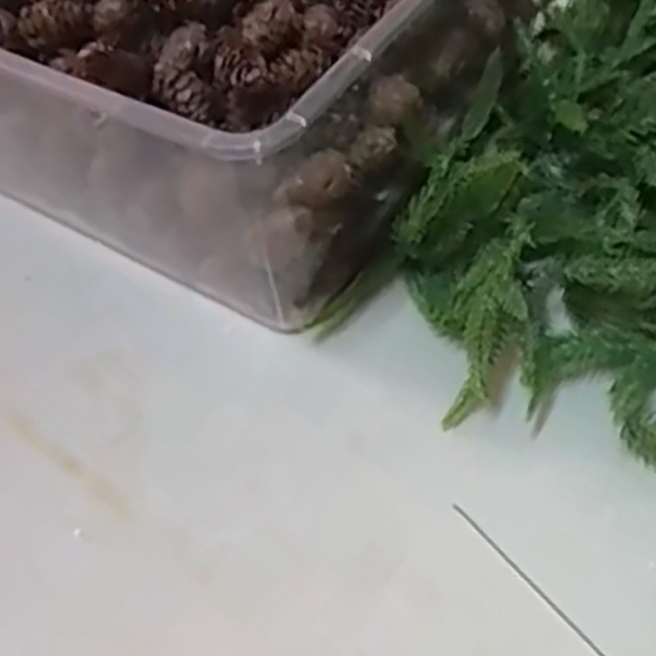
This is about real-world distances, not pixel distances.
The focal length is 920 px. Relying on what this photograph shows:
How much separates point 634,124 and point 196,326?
0.228 meters

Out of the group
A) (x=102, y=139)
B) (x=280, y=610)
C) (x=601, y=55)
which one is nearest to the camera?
(x=280, y=610)

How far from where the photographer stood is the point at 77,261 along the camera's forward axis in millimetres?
501

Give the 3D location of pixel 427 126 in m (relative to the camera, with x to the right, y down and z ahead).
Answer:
(0.050, -0.102, 0.455)

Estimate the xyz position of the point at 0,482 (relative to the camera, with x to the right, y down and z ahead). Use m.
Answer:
(-0.146, 0.068, 0.415)

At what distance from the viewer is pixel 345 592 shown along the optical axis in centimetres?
37.0

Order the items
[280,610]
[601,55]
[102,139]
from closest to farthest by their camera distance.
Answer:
1. [280,610]
2. [102,139]
3. [601,55]

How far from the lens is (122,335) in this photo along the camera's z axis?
18.59 inches

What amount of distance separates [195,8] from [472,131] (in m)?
0.158

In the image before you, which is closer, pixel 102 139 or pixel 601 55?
pixel 102 139

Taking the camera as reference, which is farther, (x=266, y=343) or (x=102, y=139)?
(x=266, y=343)

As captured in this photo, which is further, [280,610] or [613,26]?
[613,26]

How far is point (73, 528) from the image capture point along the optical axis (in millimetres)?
398

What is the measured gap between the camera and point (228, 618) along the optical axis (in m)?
0.369

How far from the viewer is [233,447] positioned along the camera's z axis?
1.378 ft

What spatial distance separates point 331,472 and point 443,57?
211 mm

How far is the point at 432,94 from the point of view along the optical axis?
1.509 feet

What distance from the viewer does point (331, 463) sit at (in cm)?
41.3

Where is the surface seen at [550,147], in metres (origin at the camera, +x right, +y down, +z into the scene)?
(0.114, -0.092, 0.463)

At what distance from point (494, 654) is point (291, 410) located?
13.7cm

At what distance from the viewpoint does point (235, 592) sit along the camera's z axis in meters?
0.377

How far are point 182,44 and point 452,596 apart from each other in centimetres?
28.4
